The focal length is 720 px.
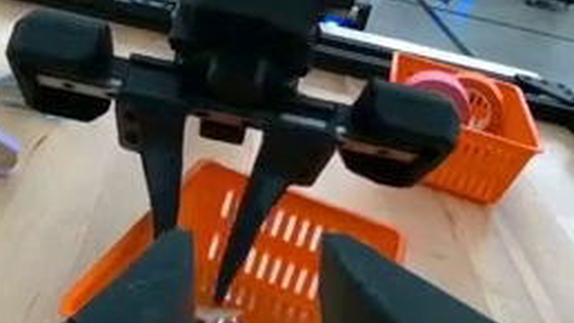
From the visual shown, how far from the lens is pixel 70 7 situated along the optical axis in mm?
709

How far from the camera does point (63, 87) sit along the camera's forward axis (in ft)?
0.98

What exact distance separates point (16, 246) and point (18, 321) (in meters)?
0.06

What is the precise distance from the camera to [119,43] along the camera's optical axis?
665 millimetres

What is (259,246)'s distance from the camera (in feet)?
1.27

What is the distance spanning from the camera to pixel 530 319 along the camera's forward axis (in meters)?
0.44

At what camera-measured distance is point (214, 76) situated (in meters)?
0.28

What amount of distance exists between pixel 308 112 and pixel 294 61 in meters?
0.02

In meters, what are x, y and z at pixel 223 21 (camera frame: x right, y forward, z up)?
(-0.024, 0.265, 0.052)

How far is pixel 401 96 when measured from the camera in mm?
300

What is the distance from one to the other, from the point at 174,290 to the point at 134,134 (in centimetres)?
22.5

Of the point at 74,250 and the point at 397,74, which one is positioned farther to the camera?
the point at 397,74

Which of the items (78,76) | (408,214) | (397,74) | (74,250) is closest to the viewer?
(78,76)

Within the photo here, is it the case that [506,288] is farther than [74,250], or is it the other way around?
[506,288]

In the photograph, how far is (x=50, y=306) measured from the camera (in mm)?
327

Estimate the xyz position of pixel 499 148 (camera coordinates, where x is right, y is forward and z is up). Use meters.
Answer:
(0.148, 0.532, 0.010)

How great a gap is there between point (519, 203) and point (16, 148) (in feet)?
1.24

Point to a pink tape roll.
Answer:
(443, 96)
